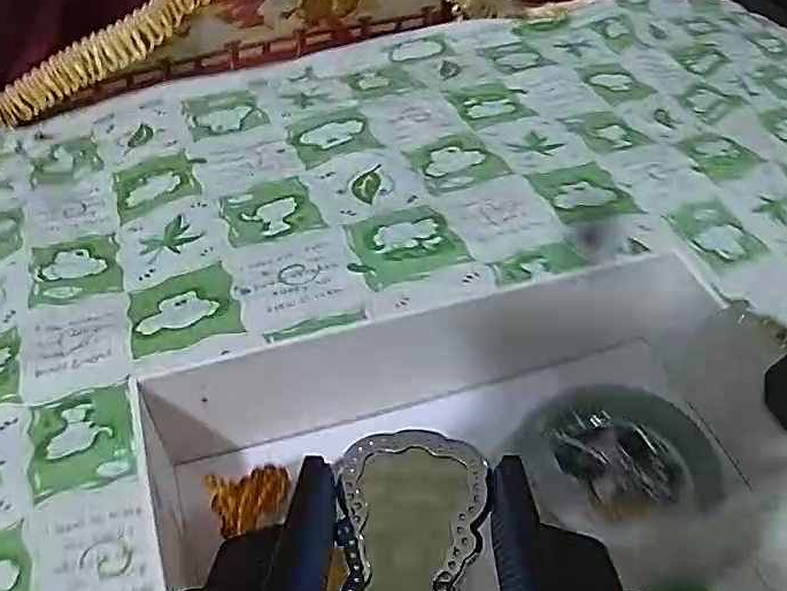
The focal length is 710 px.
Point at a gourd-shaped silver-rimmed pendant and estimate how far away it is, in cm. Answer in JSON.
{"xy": [408, 535], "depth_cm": 12.0}
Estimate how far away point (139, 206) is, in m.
0.322
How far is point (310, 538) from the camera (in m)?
0.097
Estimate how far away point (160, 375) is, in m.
0.194
